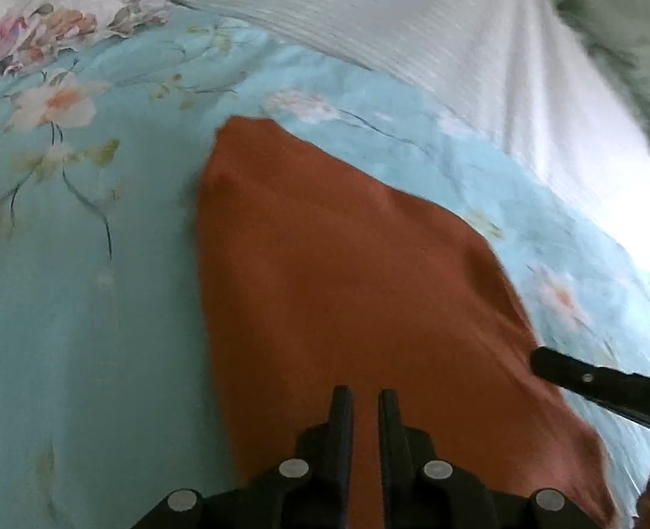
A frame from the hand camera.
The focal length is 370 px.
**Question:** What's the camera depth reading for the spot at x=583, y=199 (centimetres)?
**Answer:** 57.9 cm.

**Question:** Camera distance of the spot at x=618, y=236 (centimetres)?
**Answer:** 62.8 cm.

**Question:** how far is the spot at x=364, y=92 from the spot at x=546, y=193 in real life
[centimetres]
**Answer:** 36.0 cm.

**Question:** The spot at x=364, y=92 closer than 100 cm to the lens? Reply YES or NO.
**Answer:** YES.

